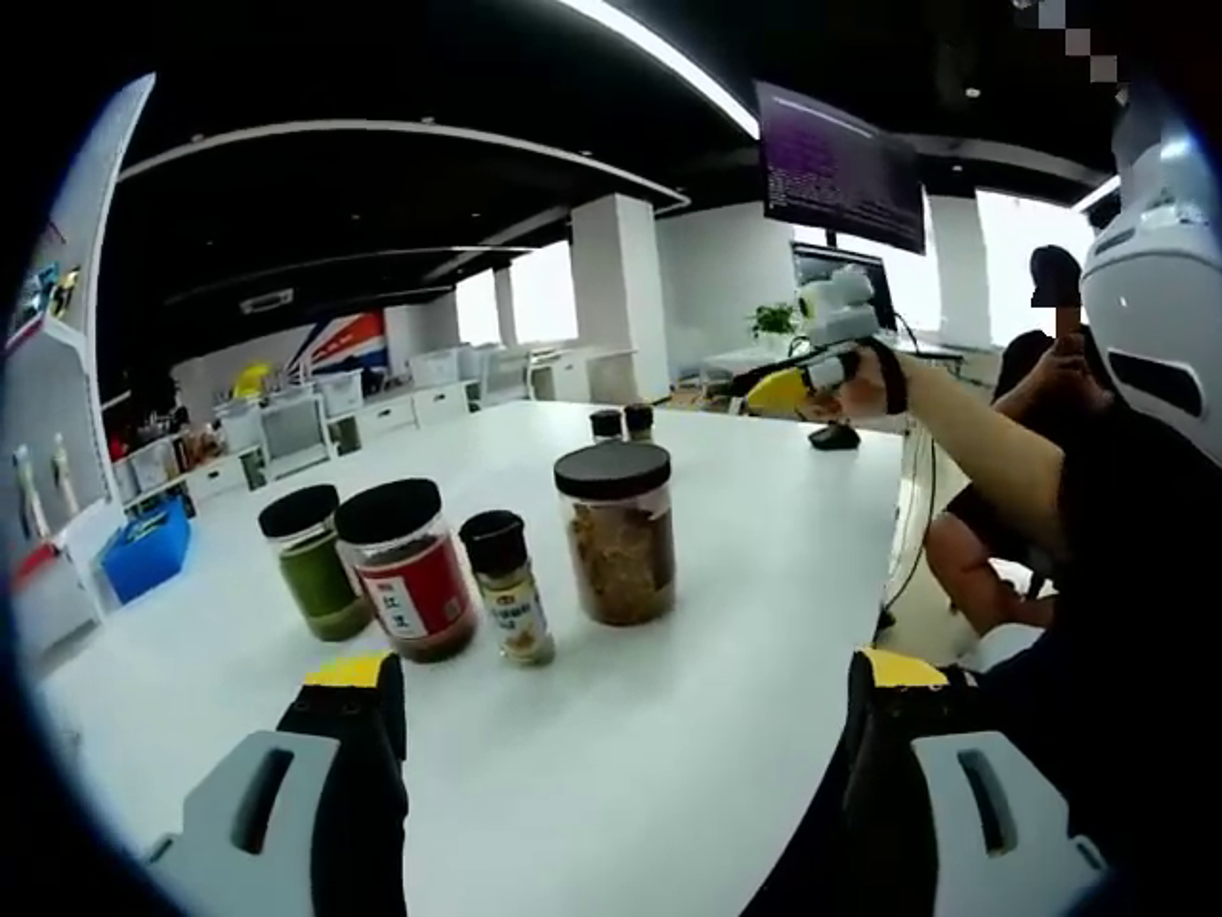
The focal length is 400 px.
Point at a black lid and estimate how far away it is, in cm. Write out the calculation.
Position in the image: (613, 469)
Endpoints: (554, 471), (669, 471)
Span in pixels = 669 - 554 = 115 px
Real span ≈ 7.8 cm
Depth = focal length * real span / span in pixels = 400 * 7.8 / 115 = 27.1 cm
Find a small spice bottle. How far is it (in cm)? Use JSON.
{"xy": [493, 539], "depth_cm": 22.3}
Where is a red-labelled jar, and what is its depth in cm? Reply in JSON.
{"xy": [396, 543], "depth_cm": 22.6}
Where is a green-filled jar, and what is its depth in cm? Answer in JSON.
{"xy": [298, 530], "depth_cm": 23.9}
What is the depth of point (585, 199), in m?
4.046
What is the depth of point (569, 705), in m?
0.223
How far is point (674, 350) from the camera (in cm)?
488.1
